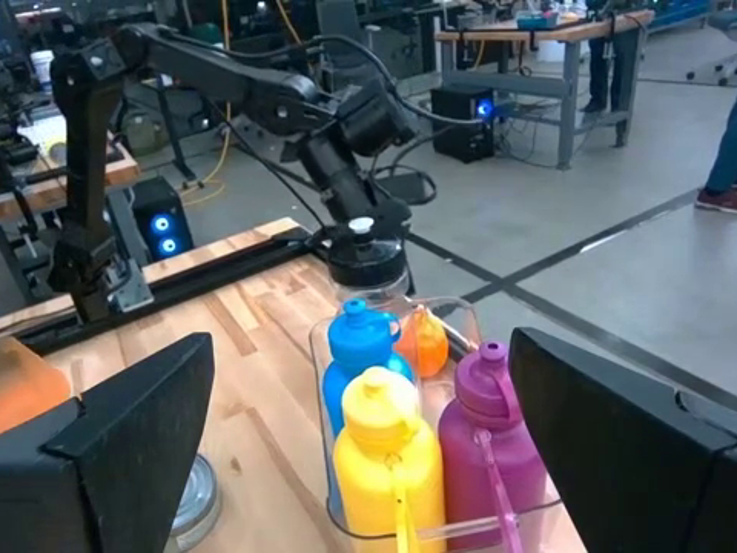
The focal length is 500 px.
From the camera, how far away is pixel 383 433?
0.960 ft

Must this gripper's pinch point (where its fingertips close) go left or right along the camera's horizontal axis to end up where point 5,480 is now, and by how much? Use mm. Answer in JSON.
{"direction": "left", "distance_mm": 36}

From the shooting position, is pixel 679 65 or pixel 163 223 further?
pixel 679 65

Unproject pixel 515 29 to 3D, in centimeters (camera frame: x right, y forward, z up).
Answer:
(85.3, 301.6, 144.7)

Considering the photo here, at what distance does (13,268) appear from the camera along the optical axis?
183.0cm

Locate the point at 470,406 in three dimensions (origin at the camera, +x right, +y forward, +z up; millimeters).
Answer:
(62, 316, -80)

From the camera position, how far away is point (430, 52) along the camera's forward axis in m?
4.644

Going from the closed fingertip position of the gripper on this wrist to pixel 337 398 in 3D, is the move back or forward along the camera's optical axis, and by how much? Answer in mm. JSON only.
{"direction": "forward", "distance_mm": 269}

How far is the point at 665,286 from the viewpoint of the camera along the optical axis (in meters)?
2.245

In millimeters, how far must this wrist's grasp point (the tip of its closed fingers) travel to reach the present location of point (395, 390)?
200

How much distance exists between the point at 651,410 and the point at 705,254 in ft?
9.142

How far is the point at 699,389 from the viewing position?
5.652 feet

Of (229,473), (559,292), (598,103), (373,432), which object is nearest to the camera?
(373,432)

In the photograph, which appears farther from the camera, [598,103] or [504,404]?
[598,103]

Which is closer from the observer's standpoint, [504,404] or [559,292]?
[504,404]

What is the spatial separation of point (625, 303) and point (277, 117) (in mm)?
2038

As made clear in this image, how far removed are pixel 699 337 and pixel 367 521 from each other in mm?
2047

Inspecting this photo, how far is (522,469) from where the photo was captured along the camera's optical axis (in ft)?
1.006

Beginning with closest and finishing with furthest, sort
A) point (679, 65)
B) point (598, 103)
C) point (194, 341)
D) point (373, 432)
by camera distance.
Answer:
1. point (194, 341)
2. point (373, 432)
3. point (598, 103)
4. point (679, 65)

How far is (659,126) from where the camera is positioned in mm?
3973

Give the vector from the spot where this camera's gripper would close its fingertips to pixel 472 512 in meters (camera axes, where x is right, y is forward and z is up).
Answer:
(0.064, 0.213, -0.130)

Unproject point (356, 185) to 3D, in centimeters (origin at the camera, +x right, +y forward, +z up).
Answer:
(-1.4, 54.7, 9.9)

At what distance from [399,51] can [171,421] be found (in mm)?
4923

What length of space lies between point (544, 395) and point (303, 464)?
0.445 m

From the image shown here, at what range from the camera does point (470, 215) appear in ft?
9.935

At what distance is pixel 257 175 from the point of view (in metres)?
3.842

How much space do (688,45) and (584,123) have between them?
3.072 m
